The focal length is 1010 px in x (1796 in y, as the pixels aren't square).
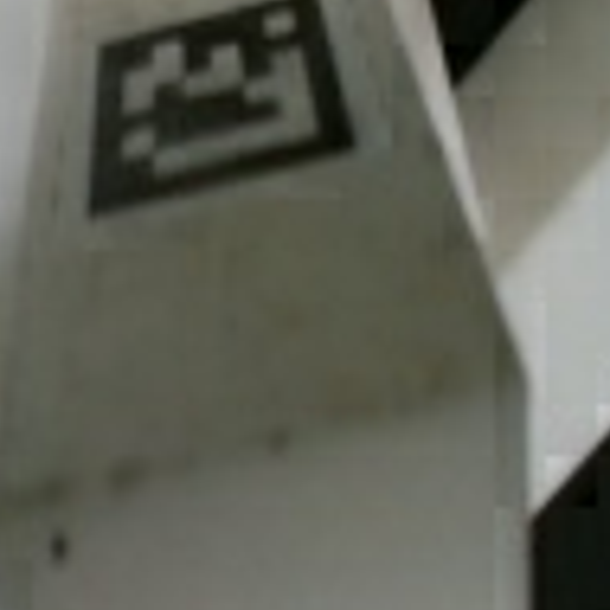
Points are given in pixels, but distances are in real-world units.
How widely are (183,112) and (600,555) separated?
118 mm

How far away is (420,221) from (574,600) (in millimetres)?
122

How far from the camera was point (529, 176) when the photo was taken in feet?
0.441

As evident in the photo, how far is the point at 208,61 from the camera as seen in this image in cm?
9.2

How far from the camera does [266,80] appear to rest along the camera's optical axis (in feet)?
0.291

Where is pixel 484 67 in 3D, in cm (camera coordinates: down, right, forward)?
(-2.0, 2.6, 15.2)

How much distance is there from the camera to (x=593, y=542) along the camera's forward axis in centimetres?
18.2

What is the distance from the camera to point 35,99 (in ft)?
0.472

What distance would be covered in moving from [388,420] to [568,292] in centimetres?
7.4

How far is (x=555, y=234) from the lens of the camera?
0.425 ft

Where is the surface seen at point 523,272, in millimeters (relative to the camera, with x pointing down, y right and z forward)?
(-2, 27, 130)

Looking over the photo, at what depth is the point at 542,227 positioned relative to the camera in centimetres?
12.9

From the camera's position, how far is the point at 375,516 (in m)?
0.064
